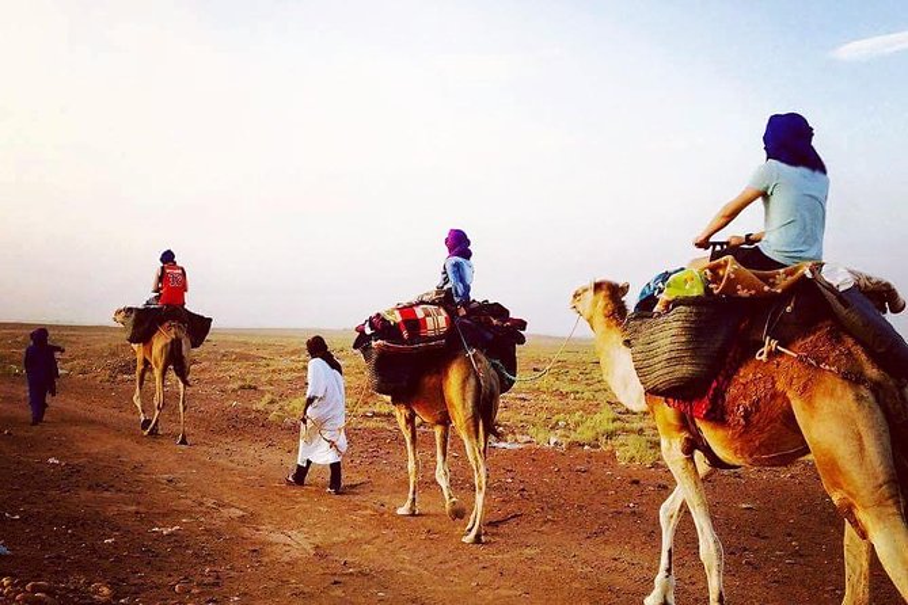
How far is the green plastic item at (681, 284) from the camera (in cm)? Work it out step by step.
Edge pixels: (665, 284), (706, 284)
Real span ≈ 28.8 cm
Span in the image = 706 - 665 = 41 px
Focal length ≈ 780 px
Depth = focal length · real span / span in the image = 780 · 28.8 / 41 = 547.9 cm
